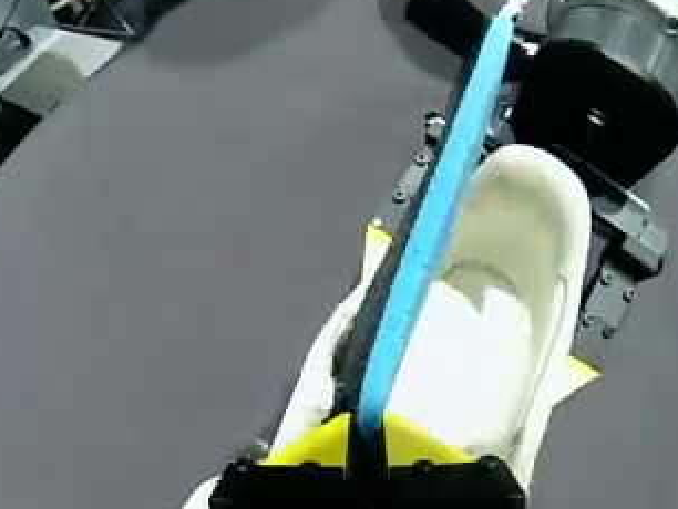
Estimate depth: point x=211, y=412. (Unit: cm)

Around 21.7 cm.

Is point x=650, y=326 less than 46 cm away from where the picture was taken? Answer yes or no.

Yes.

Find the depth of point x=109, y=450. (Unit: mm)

206 mm.

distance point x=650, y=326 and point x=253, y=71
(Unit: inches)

About 13.2 in, straight-line.

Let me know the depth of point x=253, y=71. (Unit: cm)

About 34.7 cm from the camera.

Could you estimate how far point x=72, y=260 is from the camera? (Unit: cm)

26.3 cm, roughly.

